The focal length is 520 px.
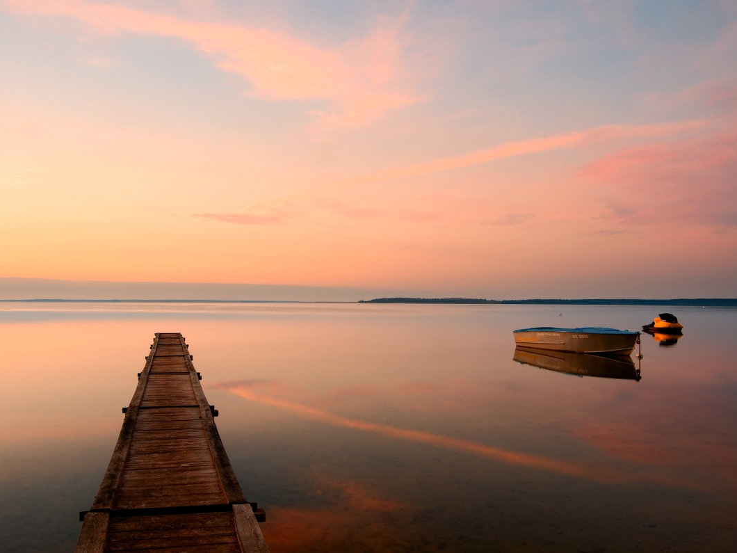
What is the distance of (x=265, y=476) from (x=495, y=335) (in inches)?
2011

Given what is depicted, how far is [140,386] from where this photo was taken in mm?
16731

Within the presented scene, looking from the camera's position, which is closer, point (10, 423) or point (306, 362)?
point (10, 423)

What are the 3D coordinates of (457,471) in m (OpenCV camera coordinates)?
(2.04, 4.53, 12.22)

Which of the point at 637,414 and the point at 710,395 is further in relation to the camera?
the point at 710,395

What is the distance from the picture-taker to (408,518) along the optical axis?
955 cm

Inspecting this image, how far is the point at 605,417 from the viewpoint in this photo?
18.9 m

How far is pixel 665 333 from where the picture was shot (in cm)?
6693

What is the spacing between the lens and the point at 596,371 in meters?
31.0

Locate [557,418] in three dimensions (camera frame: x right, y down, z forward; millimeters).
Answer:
(6500, 4891, 18300)

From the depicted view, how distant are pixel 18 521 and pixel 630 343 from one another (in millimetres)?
36381

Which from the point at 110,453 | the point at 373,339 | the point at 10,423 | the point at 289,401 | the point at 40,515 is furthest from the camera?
the point at 373,339

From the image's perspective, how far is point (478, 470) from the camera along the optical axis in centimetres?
1236

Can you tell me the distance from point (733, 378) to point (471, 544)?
27.1 meters

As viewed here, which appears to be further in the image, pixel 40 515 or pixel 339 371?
pixel 339 371

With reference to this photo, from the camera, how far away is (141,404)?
46.9 feet

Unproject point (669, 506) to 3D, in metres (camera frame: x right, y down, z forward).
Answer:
(5.89, 4.50, 10.49)

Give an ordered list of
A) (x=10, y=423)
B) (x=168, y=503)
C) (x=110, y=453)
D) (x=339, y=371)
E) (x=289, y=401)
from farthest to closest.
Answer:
(x=339, y=371) → (x=289, y=401) → (x=10, y=423) → (x=110, y=453) → (x=168, y=503)

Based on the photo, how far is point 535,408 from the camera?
783 inches

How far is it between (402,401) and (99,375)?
16.8 meters

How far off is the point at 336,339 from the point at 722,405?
34.0 m

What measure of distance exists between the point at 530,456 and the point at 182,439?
28.1 feet

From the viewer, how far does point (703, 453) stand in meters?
14.4
